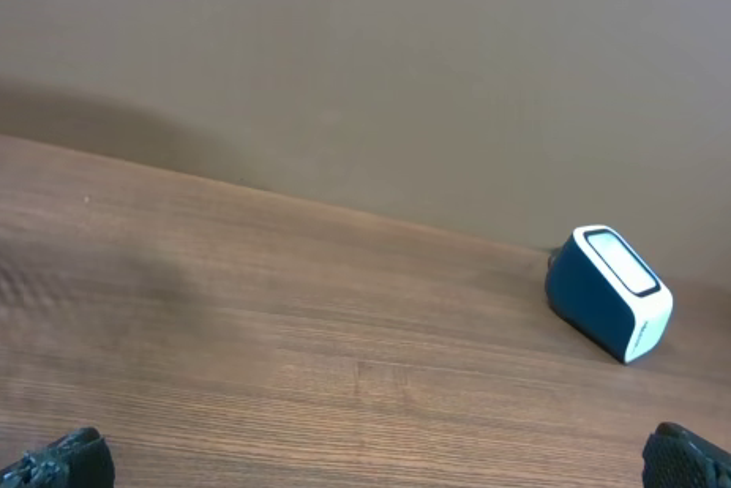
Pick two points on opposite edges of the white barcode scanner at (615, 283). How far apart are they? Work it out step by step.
Physical span: about 9.7 cm
Edges: (581, 330), (637, 256)
Span in pixels = sqrt((637 - 581)^2 + (330 - 256)^2) = 93 px
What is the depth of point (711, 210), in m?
0.678
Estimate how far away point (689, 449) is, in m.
0.081
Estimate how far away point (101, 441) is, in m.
0.088
